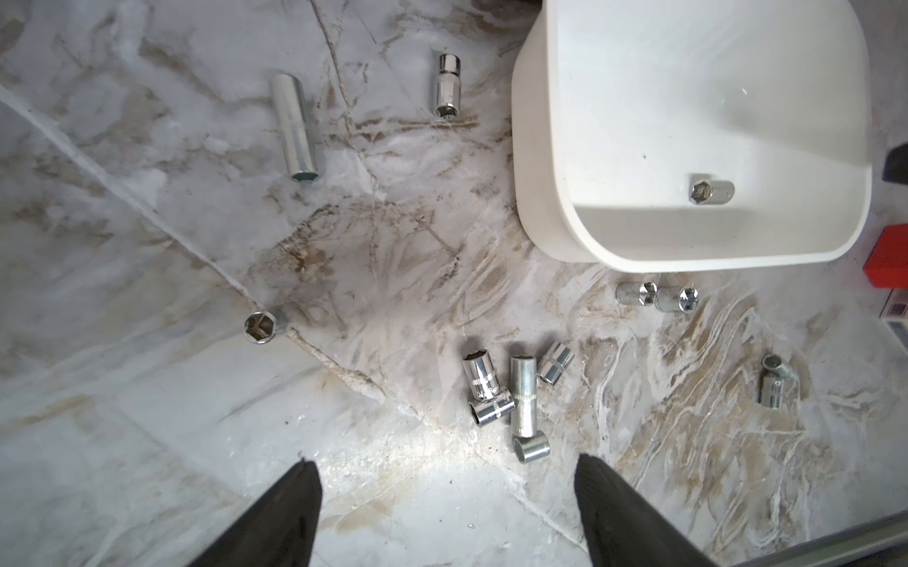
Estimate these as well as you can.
Operator: How far forward is the small chrome socket at <635, 294>, measured from the fingertips along where the gripper points? No need to be exact.
Robot: Around 140 mm forward.
Operator: What up/down adjustment of the end effector, in its own frame, centers it on the white shallow tub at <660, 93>? No need to be exact.
Robot: Moving 107 mm up aligns it.
Operator: How far sideways must you move the gripper to be aligned with the white shallow tub? No need to be exact.
Robot: That's 161 mm to the right.
Operator: How far must you still advance to be level with the short socket at <559, 355>? No need to be exact.
Robot: Something like 109 mm.
Operator: pointing line of jaws within 40 mm of the short socket at <559, 355>
Reply YES or NO.
Robot: NO.
Operator: In gripper-forward terms, how far away is the white shallow tub from the tips? No need to be exact.
Robot: I'd say 220 mm.
